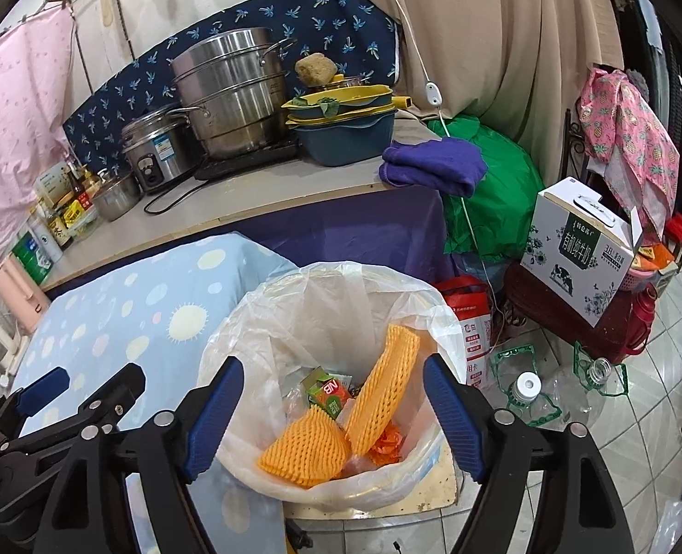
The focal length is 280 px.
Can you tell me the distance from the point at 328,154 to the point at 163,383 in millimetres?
489

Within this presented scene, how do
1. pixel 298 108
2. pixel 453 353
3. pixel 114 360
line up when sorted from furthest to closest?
1. pixel 298 108
2. pixel 114 360
3. pixel 453 353

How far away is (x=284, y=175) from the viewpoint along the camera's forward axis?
575 millimetres

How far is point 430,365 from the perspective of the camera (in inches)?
4.13

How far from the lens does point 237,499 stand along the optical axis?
204 mm

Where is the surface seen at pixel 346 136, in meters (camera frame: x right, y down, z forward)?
(0.011, -0.266, 0.494)

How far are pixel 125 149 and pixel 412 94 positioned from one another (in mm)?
918

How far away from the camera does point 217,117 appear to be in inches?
21.24

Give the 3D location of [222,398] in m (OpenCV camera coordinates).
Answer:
(-0.041, 0.042, 0.087)

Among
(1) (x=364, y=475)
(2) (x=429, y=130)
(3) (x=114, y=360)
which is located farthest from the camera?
(2) (x=429, y=130)

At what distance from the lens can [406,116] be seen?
77.8 cm

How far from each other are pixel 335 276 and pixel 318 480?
218mm

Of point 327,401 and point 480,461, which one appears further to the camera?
point 327,401

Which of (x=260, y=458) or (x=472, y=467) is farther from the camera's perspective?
(x=260, y=458)

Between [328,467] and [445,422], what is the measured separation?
7.67 inches

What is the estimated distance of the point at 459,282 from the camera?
29.83 inches

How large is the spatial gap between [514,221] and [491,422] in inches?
25.12

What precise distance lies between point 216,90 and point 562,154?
104.4 centimetres

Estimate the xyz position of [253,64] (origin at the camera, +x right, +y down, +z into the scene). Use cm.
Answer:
(-19.5, -48.9, 49.4)

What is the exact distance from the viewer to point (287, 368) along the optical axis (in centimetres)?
37.9

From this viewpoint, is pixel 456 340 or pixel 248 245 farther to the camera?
pixel 248 245

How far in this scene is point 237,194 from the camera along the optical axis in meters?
0.55

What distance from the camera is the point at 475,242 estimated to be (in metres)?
0.65
